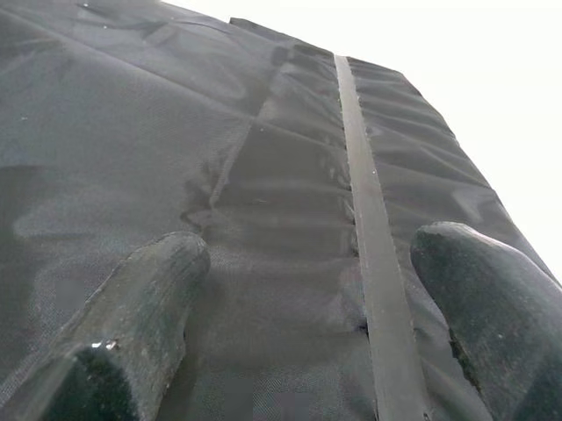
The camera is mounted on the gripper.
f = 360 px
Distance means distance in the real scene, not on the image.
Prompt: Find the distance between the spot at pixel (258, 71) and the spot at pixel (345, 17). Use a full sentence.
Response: The spot at pixel (258, 71) and the spot at pixel (345, 17) sit about 290 millimeters from each other.

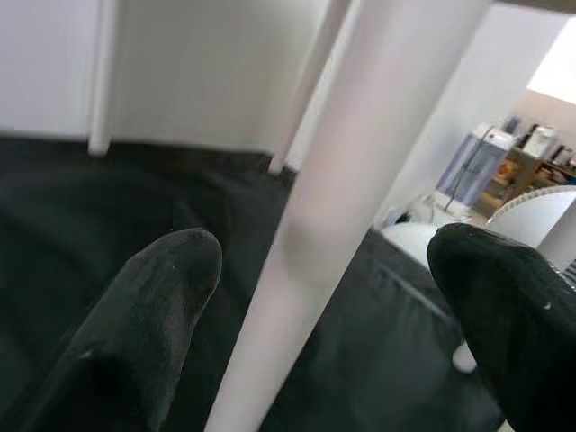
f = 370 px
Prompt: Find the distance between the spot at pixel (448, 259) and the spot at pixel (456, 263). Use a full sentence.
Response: The spot at pixel (448, 259) and the spot at pixel (456, 263) sit about 3 millimeters from each other.

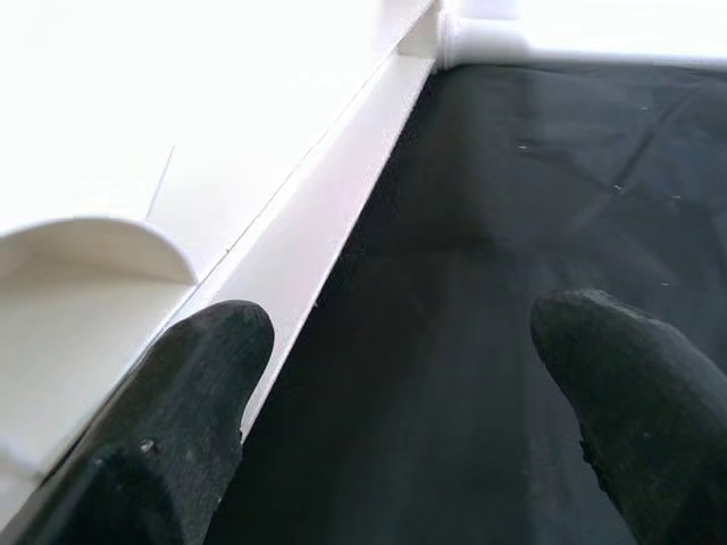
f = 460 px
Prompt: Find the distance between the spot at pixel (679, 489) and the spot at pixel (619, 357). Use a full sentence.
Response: The spot at pixel (679, 489) and the spot at pixel (619, 357) sit about 20 millimeters from each other.

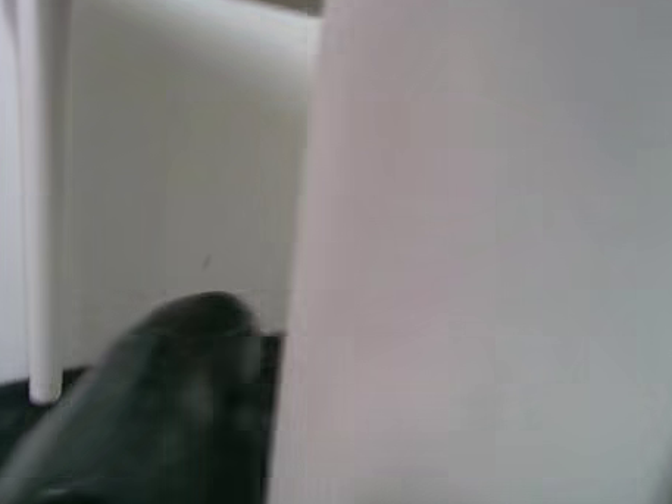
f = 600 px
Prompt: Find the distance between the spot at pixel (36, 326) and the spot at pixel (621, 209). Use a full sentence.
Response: The spot at pixel (36, 326) and the spot at pixel (621, 209) sit about 609 millimeters from each other.

